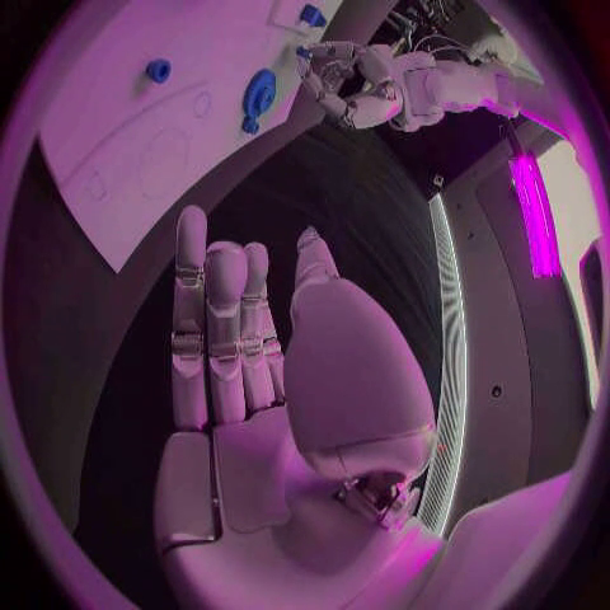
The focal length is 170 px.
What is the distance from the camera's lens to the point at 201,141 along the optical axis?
0.14 meters

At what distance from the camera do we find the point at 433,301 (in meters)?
1.49

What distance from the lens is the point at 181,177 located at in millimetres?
150

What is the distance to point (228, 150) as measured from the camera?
0.661ft

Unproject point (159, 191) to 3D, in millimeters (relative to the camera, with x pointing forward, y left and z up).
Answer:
(130, 151, 97)

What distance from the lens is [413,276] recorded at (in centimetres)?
132.1

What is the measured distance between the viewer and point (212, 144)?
0.540 feet

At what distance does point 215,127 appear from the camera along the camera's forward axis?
14.8 cm

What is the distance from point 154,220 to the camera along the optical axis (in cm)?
14.5

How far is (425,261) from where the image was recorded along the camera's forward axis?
1.56 m
